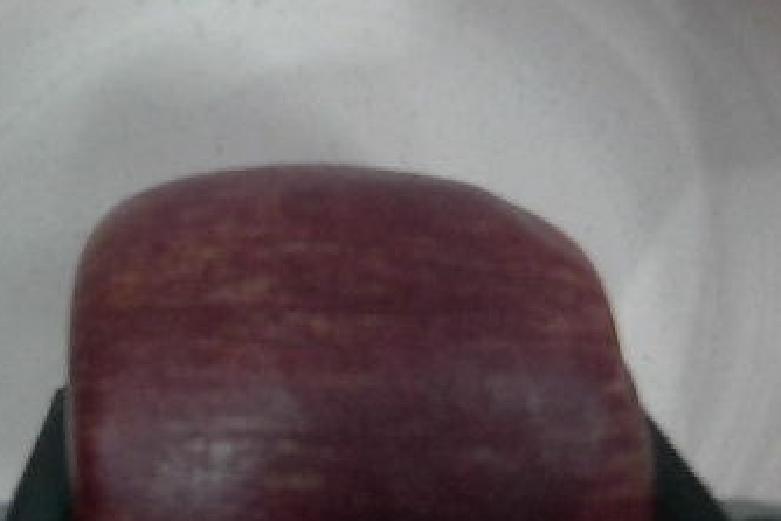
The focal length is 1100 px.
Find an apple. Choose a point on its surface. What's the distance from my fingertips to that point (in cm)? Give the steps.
Where the fingertips would meet: at (343, 438), depth ≈ 15.9 cm
Apple: at (363, 445), depth ≈ 11.3 cm
Ahead = object depth − fingertip depth = 11.3 − 15.9 = -4.6 cm
Right of the fingertips ≈ -0.1 cm
Down from the fingertips ≈ -1.1 cm
Distance = √(ahead² + right² + down²) = √((-4.6)² + (-0.1)² + (-1.1)²) = 4.7 cm
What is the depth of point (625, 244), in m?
0.176
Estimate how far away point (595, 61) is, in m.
0.161
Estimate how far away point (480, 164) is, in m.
0.170
